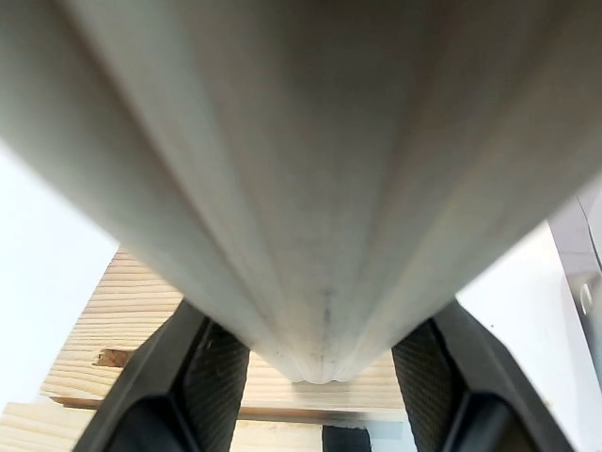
<question>Depth reading at pixel [31, 324], in cm? No need to be exact.</question>
<answer>~22 centimetres</answer>
<question>Tell me the distance from the camera to pixel [44, 296]. (Unit: cm) No need to be exact.</question>
<answer>~24 centimetres</answer>
<question>What's the distance to pixel [222, 46] from the camera position, in cm? No need to be exact.</question>
<answer>~3 centimetres</answer>
<question>What's the depth to pixel [566, 97], in cm? No need to be exact.</question>
<answer>~3 centimetres</answer>
<question>What depth would a depth sensor at the camera report for pixel [74, 412], in cm? No need to be exact.</question>
<answer>~16 centimetres</answer>
